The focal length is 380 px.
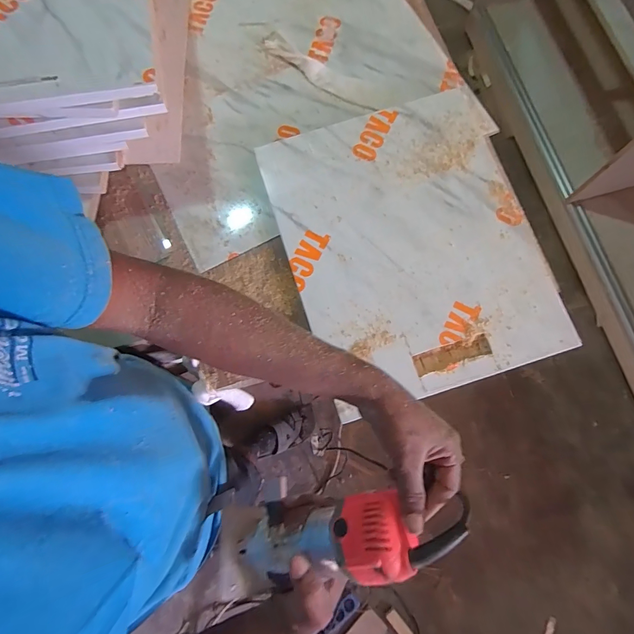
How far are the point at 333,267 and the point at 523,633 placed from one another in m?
1.541

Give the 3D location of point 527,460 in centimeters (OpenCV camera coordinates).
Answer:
(78.3, 53.1, 139.6)

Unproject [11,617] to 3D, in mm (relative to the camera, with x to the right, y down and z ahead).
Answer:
(-150, 147, 184)

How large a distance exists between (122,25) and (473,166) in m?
0.604

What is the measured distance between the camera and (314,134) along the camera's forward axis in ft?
2.257

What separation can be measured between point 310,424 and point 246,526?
968mm

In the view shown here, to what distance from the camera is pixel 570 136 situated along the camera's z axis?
171.4 centimetres

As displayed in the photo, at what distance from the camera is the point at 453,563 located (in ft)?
4.310

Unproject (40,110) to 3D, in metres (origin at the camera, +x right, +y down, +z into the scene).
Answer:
(-0.417, -0.312, 0.568)

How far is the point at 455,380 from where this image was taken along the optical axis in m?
0.584

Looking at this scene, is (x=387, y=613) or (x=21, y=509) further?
(x=387, y=613)

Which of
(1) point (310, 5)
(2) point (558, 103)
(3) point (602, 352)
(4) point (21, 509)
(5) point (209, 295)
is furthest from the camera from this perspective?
(2) point (558, 103)

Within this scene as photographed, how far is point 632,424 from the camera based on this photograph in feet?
4.441

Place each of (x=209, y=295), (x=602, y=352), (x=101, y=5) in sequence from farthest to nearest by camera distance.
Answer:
(x=602, y=352), (x=101, y=5), (x=209, y=295)

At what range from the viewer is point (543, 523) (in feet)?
4.319

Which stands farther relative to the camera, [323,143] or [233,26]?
[233,26]

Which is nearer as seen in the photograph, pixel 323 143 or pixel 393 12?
pixel 323 143

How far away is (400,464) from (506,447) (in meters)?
1.294

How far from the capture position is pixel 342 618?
4.029ft

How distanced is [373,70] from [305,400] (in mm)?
1053

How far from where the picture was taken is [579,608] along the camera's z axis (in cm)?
133.3

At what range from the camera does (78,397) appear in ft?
0.878

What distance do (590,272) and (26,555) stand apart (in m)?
1.847
